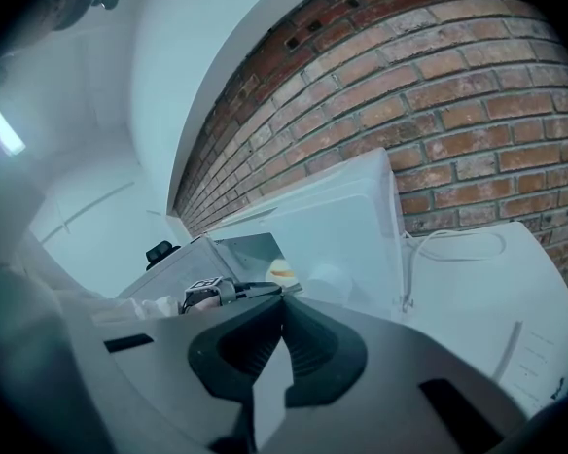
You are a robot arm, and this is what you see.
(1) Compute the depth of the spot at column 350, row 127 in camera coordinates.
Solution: about 29.6 cm
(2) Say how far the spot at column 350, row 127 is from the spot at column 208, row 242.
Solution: about 48.8 cm
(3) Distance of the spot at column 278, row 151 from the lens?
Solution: about 45.2 cm
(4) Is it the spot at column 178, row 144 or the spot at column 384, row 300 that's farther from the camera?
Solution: the spot at column 178, row 144
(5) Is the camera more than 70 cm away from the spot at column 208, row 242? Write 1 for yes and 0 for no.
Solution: 0
